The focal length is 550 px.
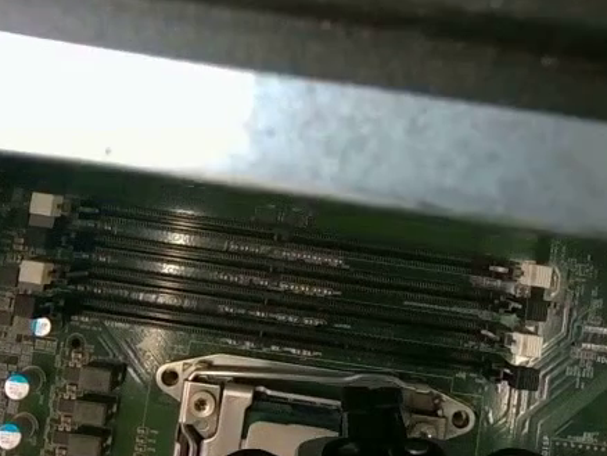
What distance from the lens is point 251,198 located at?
17.9cm

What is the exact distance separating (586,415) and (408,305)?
0.225ft

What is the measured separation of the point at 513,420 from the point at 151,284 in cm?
12.4

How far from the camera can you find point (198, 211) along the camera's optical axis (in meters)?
0.180

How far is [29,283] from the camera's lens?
0.170 metres

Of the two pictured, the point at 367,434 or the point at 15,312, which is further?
the point at 15,312

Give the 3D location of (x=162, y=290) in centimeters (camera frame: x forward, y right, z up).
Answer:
(18.0, -4.5, -2.0)

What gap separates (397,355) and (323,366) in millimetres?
24

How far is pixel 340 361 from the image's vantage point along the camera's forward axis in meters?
0.177

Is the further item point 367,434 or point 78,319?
point 78,319

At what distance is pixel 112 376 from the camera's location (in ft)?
0.581

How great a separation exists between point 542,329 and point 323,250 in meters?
0.075

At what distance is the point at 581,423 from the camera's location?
17.5 centimetres

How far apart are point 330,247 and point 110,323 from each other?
0.075 meters

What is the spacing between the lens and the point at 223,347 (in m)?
0.180

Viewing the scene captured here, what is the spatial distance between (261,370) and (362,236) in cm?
5.3

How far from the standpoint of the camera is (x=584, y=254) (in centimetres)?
17.6

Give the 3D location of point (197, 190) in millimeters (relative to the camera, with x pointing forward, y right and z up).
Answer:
(180, -34, 12)

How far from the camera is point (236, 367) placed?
7.01 inches

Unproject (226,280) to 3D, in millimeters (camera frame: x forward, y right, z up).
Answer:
(179, -24, -17)
